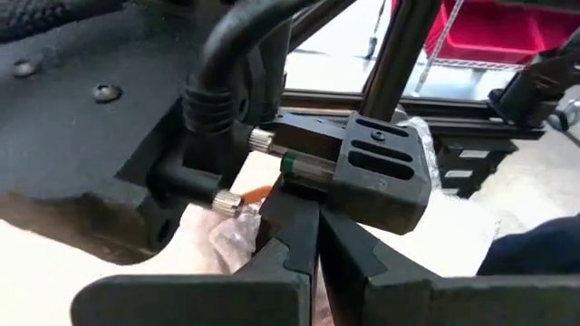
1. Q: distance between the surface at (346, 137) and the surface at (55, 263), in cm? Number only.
21.0
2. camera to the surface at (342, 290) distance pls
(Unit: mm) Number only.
74
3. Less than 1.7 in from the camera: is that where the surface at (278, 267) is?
No.
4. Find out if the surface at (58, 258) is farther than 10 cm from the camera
Yes.
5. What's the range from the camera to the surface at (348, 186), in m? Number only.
0.100
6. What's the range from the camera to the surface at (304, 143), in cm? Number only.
11.7
